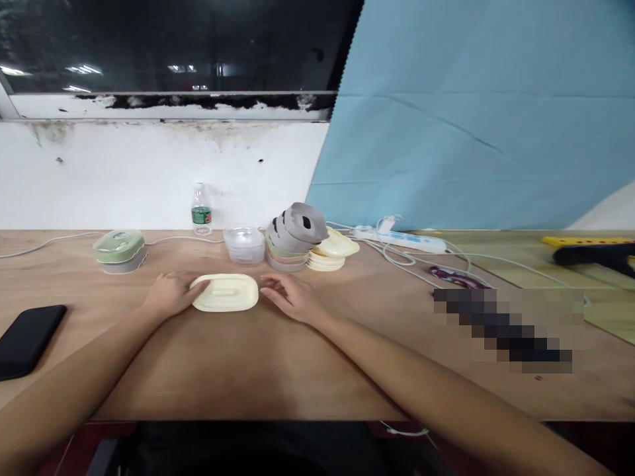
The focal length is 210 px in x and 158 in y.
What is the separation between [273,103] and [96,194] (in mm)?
602

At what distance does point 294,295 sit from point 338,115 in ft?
1.877

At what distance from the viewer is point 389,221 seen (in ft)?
2.722

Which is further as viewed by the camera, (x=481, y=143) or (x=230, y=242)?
(x=481, y=143)

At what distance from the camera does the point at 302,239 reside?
0.453 metres

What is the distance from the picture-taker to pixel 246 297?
1.283 ft

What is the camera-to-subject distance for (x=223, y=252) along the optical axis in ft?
1.862

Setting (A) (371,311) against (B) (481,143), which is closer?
(A) (371,311)

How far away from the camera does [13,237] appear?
0.350 meters

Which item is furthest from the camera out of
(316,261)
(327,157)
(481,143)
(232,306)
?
(481,143)

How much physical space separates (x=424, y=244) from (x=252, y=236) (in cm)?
53.7

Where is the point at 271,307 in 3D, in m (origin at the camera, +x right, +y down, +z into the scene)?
(-0.084, 0.182, 0.416)

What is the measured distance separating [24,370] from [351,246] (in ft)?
2.200

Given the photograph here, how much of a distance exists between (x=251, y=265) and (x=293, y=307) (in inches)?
8.74

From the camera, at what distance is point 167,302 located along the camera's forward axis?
0.971 feet

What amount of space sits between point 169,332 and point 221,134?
609 millimetres

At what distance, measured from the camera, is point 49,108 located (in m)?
0.305

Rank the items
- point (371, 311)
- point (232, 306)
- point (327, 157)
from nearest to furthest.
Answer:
point (232, 306) < point (371, 311) < point (327, 157)

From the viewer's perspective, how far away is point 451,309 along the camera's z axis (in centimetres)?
58.3

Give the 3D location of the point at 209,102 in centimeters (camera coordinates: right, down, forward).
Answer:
(-25.0, -45.1, 47.0)

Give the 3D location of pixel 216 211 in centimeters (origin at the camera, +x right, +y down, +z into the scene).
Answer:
(-30.9, -11.5, 63.0)

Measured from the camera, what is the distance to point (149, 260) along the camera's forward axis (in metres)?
0.445
